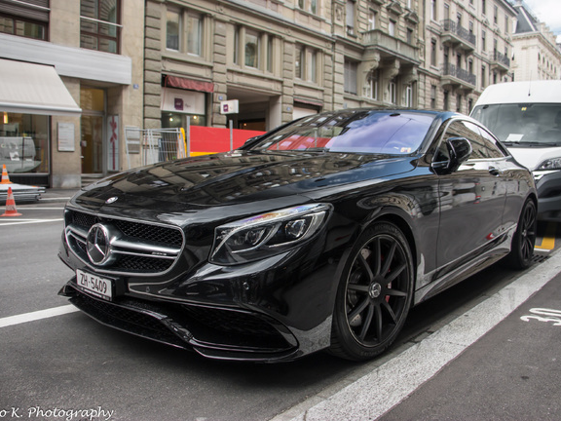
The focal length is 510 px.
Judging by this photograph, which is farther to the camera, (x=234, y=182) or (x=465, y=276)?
(x=465, y=276)

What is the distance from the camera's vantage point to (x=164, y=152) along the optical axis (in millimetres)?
17503

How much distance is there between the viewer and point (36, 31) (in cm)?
1558

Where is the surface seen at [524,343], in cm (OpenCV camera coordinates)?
(148, 81, 304)

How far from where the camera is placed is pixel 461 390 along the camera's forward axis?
2.41 metres

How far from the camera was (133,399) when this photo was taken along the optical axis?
226 cm

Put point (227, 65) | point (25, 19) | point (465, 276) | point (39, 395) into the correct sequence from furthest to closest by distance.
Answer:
point (227, 65)
point (25, 19)
point (465, 276)
point (39, 395)

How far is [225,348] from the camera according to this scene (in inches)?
88.8

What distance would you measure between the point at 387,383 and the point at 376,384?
0.06 meters

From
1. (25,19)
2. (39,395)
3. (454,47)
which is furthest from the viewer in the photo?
(454,47)

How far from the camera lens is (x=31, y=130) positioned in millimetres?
15656

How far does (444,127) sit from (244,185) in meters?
1.84

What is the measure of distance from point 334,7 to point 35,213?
2092 centimetres

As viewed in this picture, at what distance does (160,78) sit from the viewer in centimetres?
1842

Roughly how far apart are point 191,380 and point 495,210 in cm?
289

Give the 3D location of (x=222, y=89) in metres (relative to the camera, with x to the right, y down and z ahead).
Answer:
(-2.35, -4.92, 20.65)

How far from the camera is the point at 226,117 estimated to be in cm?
2197

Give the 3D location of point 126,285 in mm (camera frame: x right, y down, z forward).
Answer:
(-739, 357, 2447)

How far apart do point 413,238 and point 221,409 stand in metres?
1.49

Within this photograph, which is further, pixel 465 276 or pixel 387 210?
pixel 465 276

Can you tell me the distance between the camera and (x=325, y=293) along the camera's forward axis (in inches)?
92.0

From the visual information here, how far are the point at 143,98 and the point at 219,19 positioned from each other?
5.00m

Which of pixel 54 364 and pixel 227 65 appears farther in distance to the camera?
pixel 227 65
